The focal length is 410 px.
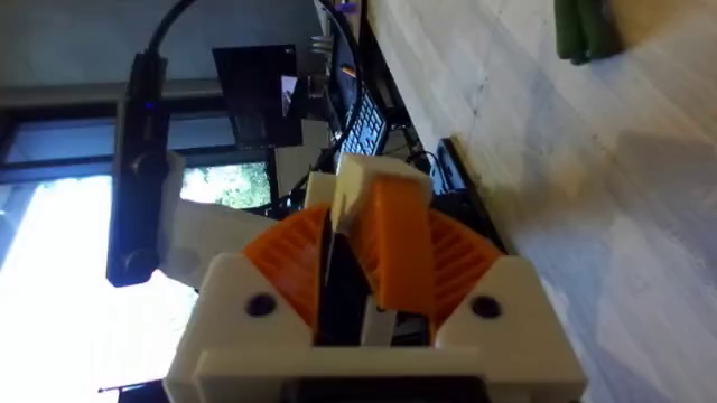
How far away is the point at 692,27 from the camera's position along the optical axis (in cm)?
18.8

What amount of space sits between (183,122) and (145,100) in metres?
3.435

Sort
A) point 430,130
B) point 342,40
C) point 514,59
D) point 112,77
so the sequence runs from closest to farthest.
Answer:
point 514,59 → point 430,130 → point 342,40 → point 112,77

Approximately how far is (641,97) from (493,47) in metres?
0.164

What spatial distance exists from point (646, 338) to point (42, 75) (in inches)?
154.60

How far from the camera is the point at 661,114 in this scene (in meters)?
0.208

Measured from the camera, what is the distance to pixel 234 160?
3470 millimetres

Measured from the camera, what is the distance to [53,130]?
318.7 centimetres

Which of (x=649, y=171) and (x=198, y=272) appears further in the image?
(x=198, y=272)

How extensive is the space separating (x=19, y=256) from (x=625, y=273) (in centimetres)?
379.2

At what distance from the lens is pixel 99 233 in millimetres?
3182

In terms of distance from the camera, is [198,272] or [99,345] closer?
[198,272]

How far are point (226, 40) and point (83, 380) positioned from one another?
256.8cm

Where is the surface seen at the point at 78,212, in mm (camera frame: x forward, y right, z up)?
(3196, -2221, -131)

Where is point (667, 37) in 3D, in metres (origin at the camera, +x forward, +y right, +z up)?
(0.201, 0.149, 0.078)

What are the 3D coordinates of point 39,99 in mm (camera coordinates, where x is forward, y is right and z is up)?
(3123, -2470, 737)

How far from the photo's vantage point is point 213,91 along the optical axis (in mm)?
3327

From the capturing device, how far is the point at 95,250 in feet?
10.246

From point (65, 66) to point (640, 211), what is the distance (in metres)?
3.782

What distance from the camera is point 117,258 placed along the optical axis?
0.262 m

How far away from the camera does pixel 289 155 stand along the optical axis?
3.027m

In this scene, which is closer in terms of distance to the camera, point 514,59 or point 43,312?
point 514,59

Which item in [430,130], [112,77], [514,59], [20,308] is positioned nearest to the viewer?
[514,59]
